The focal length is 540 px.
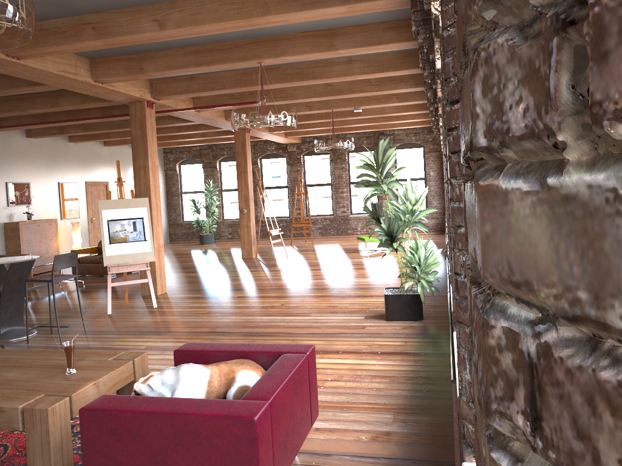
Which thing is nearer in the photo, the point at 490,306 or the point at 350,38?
the point at 490,306

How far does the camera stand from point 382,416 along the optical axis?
141 inches

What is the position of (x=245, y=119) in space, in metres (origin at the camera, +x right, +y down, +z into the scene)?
(-0.76, -1.02, 6.23)

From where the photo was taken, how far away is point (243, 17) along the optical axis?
4.91 m

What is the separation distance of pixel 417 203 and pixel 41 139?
413 inches

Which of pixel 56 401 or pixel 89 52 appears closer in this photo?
pixel 56 401

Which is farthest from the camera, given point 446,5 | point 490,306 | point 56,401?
point 56,401

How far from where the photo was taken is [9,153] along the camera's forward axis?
11.9 m

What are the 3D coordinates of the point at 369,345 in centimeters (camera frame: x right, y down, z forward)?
(56, 133, 522)

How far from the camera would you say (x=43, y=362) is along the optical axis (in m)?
3.37

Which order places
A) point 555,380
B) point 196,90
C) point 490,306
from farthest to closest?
point 196,90
point 490,306
point 555,380

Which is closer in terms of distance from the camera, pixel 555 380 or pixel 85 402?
pixel 555 380

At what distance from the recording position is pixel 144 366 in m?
3.43

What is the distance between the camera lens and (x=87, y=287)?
975 cm

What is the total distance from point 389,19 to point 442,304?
3504 mm

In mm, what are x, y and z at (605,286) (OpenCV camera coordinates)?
(119, 32, 217)

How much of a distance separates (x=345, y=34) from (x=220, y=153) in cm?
1234

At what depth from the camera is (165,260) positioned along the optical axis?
1352cm

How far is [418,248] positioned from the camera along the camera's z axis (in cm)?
641

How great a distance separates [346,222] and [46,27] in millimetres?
12527

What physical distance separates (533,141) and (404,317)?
6026 mm

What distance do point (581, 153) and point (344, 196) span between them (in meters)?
16.9

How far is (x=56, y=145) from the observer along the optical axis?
13397mm
